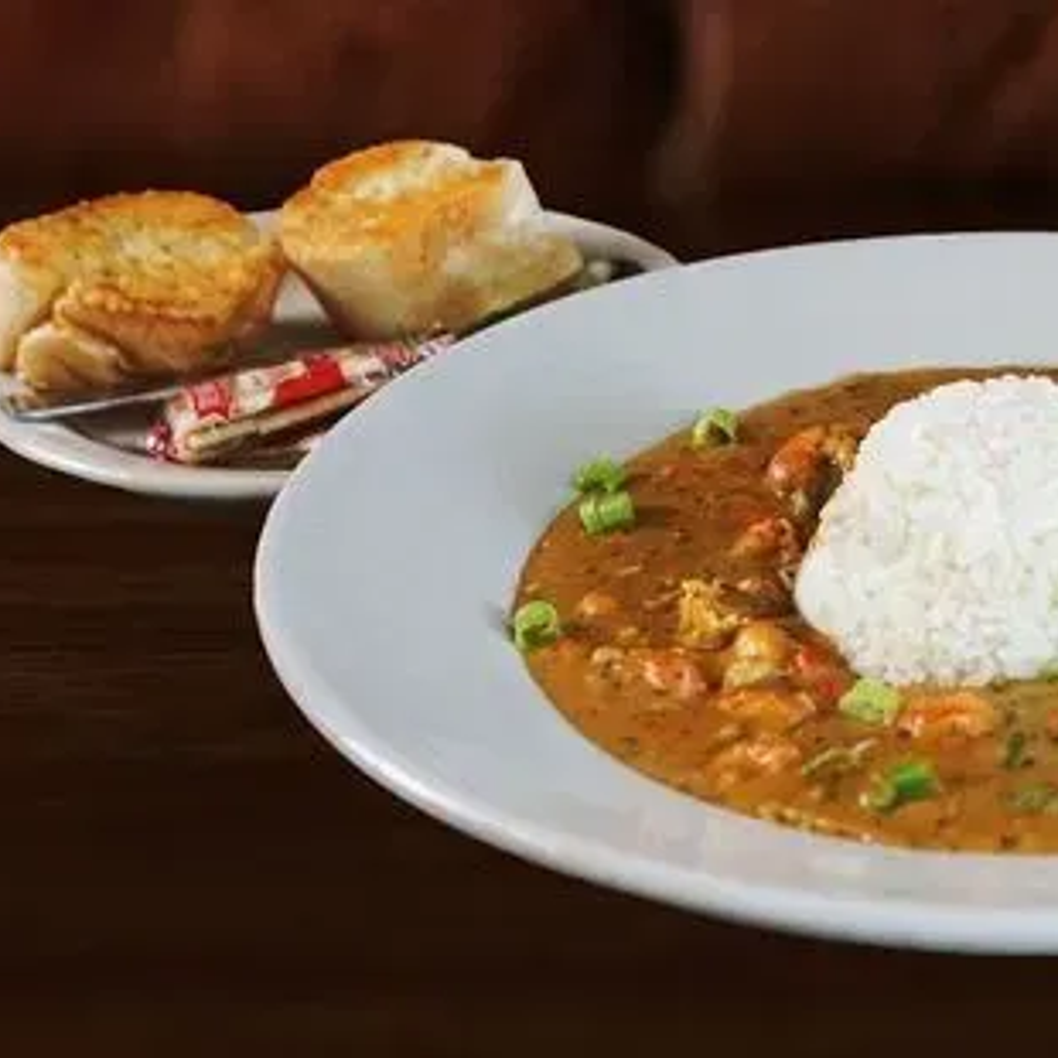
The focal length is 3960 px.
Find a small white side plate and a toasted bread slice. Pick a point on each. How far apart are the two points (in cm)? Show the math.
Small white side plate: pixel (131, 424), depth ≈ 88.9 cm
Toasted bread slice: pixel (421, 240), depth ≈ 93.1 cm
Offset across the image ≈ 7.5 cm
Depth offset = 93.1 - 88.9 = 4.2 cm
Straight-line distance = sqrt(offset across the image^2 + depth offset^2) = sqrt(7.5^2 + 4.2^2) = 8.6 cm
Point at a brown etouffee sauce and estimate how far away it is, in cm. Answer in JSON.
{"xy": [1039, 725], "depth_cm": 76.0}
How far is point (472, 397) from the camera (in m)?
0.866
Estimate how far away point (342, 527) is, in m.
0.802
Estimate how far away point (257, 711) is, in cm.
78.2
